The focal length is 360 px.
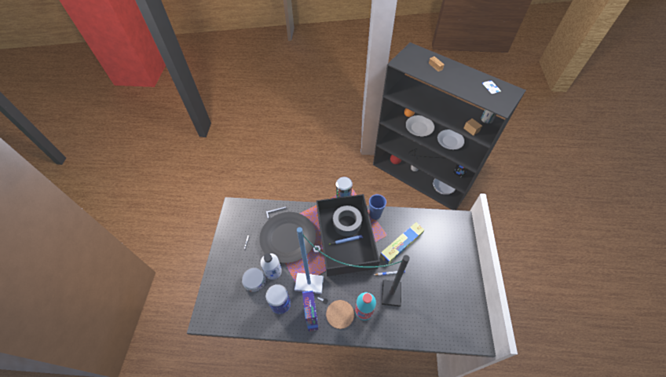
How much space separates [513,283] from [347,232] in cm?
133.1

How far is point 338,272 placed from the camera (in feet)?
4.43

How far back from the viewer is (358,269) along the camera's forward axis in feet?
4.43

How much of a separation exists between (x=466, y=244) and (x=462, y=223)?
9.7 centimetres

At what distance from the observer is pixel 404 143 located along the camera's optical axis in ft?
8.17

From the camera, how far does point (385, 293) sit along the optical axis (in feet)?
4.30

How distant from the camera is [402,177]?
2.60 meters

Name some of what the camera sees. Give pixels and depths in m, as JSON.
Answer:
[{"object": "bottle", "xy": [365, 306], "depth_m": 1.172}, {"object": "can", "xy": [278, 298], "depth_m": 1.209}]

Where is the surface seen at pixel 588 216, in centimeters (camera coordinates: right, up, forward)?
(173.4, -18.9, 241.8)

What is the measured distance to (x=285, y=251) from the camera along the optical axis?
1.42m

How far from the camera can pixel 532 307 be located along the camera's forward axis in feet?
6.83

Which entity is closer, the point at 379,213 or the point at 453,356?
the point at 379,213

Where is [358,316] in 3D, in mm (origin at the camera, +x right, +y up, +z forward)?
(91, -457, 1268)

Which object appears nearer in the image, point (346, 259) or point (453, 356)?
point (346, 259)

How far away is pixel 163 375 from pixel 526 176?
265.4 cm

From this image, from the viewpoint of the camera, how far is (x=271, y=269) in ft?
4.20

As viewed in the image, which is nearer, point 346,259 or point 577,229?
point 346,259

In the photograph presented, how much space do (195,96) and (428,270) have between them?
2.09 m
